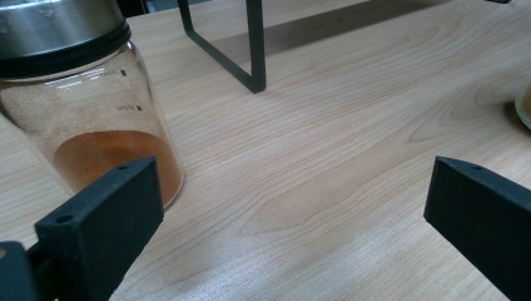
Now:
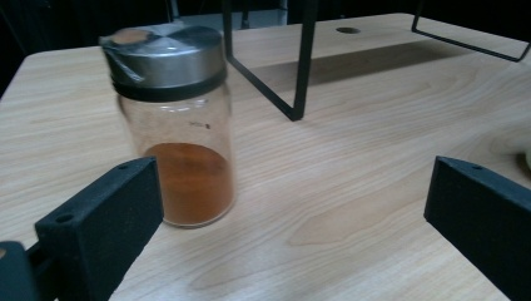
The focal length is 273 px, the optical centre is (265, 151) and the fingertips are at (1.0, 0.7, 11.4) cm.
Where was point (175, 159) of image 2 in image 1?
[102, 152]
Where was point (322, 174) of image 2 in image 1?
[284, 149]
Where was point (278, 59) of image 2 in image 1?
[244, 28]
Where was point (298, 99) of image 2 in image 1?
[256, 67]
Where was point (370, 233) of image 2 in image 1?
[335, 212]
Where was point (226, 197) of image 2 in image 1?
[167, 187]
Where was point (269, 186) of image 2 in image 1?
[223, 169]
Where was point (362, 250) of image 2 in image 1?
[326, 232]
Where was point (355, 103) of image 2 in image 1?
[325, 66]
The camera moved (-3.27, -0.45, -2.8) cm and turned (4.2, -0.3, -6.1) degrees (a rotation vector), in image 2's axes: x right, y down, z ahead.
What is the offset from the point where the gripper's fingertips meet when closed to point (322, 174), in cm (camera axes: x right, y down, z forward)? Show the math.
Same point in image 1: (284, 149)
Lens distortion: small
With the camera's turn undone = (284, 149) rotated by (-4.2, 0.3, 6.1) degrees = (285, 171)
Disparity in x = 285 - 322 = -37 px
Pixels from centre = 285 - 265 = 20 px
Depth = (focal length * move right - pixels from centre * move ahead) / disparity = (273 * (-3.27) - 20 * (-2.8)) / (-37) = (-892.71 - (-56)) / (-37) = -836.71 / (-37) = 22.6 cm
Right of the camera = (x - centre x) * depth / focal length = (322 - 265) * 22.6 / 273 = 4.7 cm
Down from the camera = (y - centre y) * depth / focal length = (174 - 151) * 22.6 / 273 = 1.9 cm
From the fingertips = (right, down, depth) - fingertips = (4.7, 1.9, 22.6) - (1.0, 0.7, 11.4) = (3.7, 1.2, 11.2) cm
Would the fingertips close on that exact spot? no
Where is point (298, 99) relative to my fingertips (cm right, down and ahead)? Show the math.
Same point in image 1: (256, 67)
Lens distortion: small
With the camera's turn undone = (256, 67) rotated by (-4.2, 0.3, 6.1) degrees = (265, 88)
Disparity in x = 265 - 298 = -33 px
Pixels from centre = 265 - 265 = 0 px
Depth = (focal length * move right - pixels from centre * move ahead) / disparity = (273 * (-3.27) - 0 * (-2.8)) / (-33) = (-892.71 - 0) / (-33) = -892.71 / (-33) = 27.1 cm
Right of the camera = (x - centre x) * depth / focal length = (298 - 265) * 27.1 / 273 = 3.3 cm
Down from the camera = (y - centre y) * depth / focal length = (99 - 151) * 27.1 / 273 = -5.2 cm
From the fingertips = (right, down, depth) - fingertips = (3.3, -5.2, 27.1) - (1.0, 0.7, 11.4) = (2.3, -5.9, 15.7) cm
Would the fingertips close on that exact spot? no
